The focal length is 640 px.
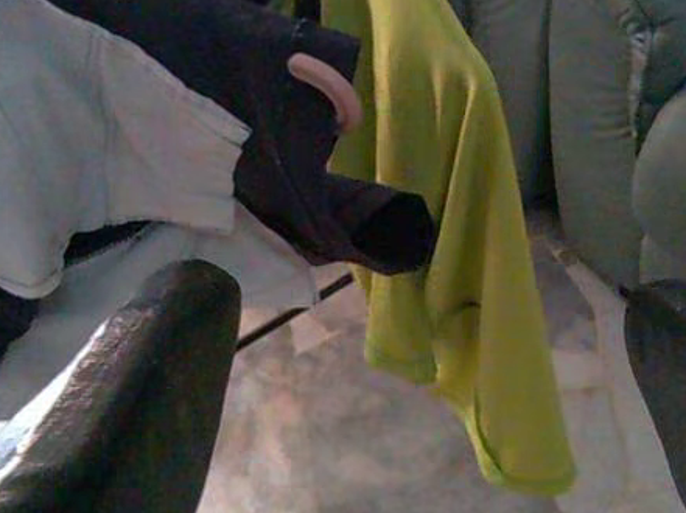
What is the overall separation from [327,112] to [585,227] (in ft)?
2.480

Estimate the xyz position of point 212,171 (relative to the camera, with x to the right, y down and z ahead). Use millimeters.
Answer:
(-60, -39, 300)

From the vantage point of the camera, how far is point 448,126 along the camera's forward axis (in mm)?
320

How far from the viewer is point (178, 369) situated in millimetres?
73

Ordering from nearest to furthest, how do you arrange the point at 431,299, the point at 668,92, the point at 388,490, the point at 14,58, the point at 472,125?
the point at 14,58 < the point at 472,125 < the point at 431,299 < the point at 668,92 < the point at 388,490

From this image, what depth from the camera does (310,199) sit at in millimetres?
295

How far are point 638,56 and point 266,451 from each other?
72.1 centimetres

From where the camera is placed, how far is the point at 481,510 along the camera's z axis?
807 mm

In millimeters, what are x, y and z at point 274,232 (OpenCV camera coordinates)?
(-35, -12, 331)

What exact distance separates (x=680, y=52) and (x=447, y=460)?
0.583 metres

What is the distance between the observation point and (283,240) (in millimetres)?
332

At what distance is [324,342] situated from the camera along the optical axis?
1.040m

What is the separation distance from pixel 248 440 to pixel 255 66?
0.792 m

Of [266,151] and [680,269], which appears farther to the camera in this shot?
[680,269]

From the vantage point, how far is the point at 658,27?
0.610 metres

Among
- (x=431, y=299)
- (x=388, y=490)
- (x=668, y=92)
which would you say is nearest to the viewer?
(x=431, y=299)

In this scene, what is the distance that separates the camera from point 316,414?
963mm

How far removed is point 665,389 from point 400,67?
0.859 feet

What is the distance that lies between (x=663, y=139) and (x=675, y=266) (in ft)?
0.518

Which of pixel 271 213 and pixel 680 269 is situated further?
pixel 680 269

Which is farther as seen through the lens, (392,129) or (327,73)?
(392,129)

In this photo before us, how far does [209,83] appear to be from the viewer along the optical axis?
277 millimetres

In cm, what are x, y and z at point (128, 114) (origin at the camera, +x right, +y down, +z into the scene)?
(-9.2, -6.2, 28.3)
